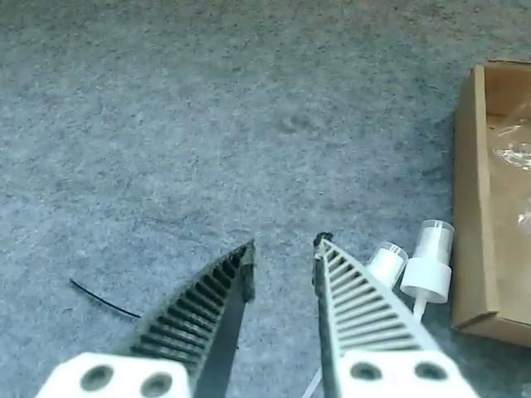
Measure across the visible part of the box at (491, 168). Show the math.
Physical size ≈ 15.9 cm
Edge pixels: (491, 60), (491, 337)
Size in the image = 337 − 60 = 277 px
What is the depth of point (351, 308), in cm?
9.8
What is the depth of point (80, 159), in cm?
26.7
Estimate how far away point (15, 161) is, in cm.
27.1
